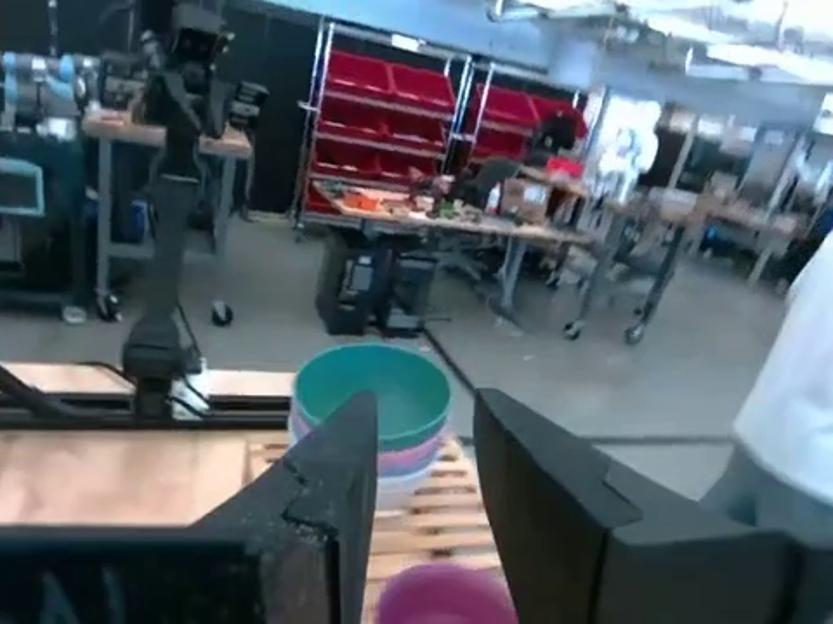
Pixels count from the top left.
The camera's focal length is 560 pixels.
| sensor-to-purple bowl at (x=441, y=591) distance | 41.3 cm. |
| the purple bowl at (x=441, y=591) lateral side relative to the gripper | Right. |
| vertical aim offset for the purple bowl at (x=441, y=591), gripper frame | Down by 28.1 cm. |
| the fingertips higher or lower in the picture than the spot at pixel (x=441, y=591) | Higher. |
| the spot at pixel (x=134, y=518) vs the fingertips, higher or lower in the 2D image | Lower. |
